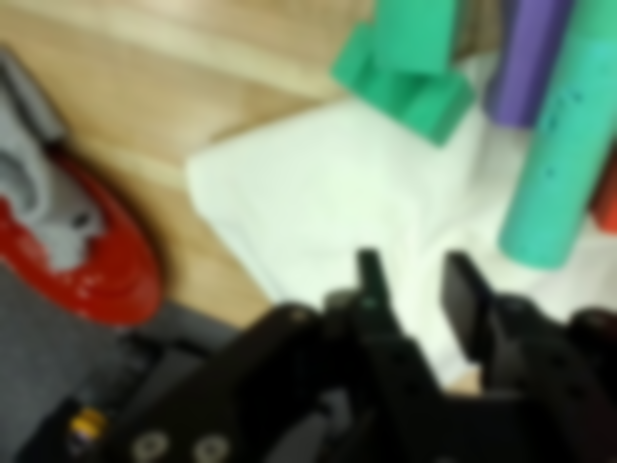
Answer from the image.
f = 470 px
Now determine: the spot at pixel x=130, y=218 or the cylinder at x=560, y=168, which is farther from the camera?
the spot at pixel x=130, y=218
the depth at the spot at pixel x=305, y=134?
~13.0 inches
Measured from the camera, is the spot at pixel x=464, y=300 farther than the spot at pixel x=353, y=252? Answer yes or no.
no
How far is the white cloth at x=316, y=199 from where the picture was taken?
~13.9 inches
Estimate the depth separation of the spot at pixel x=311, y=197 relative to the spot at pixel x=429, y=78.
~4.0 inches
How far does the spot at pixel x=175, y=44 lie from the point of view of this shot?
~14.1 inches
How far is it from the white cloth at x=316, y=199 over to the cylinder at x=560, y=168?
~7.0 inches
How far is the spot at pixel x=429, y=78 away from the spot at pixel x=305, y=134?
~4.1 inches
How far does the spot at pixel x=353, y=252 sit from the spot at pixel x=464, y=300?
~8.7 inches
